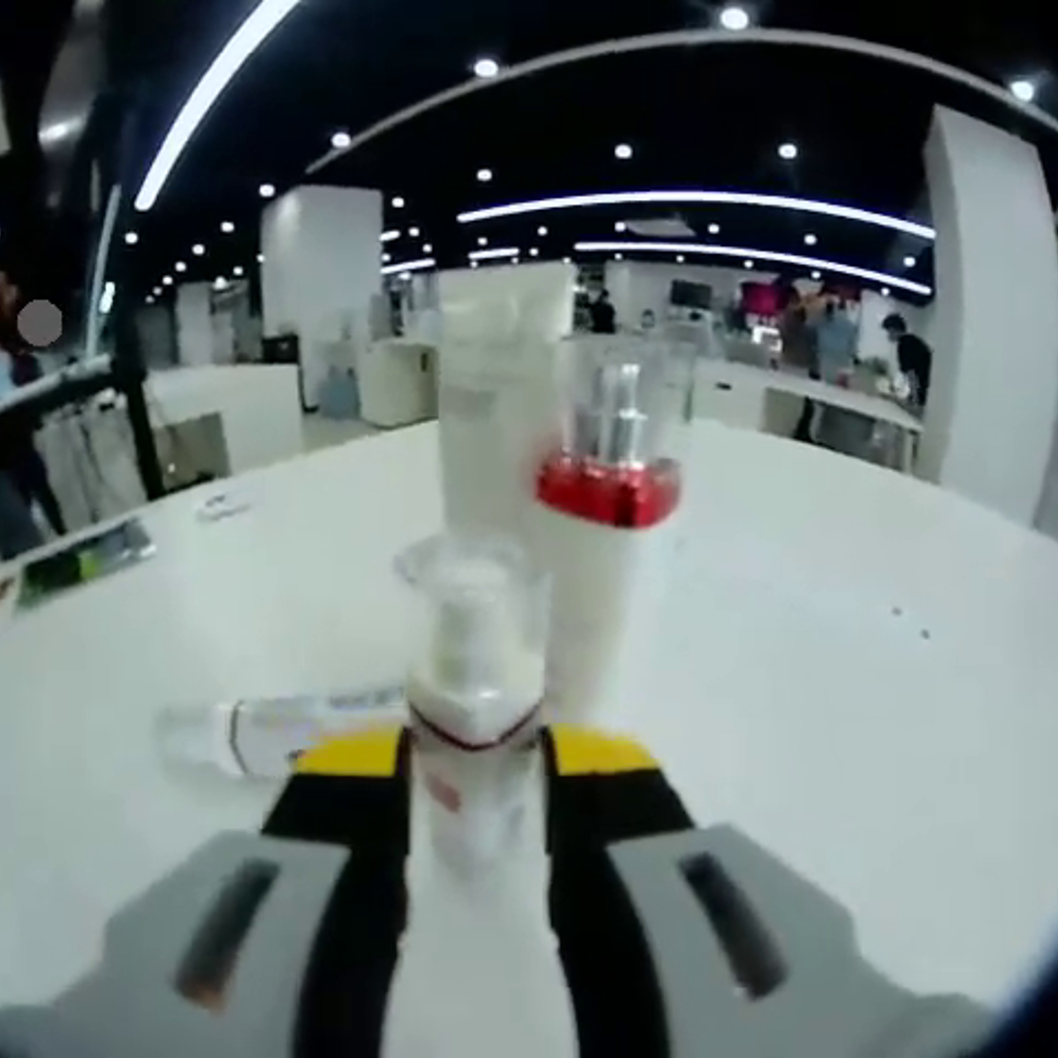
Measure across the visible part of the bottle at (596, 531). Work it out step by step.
Actual size ≈ 4.1 cm
Endpoints: (532, 524), (675, 540)
Size in pixels = √((675 - 532)² + (540 - 524)²) = 144 px
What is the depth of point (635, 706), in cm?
20.2
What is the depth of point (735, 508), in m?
0.417
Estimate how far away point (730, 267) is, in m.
4.354
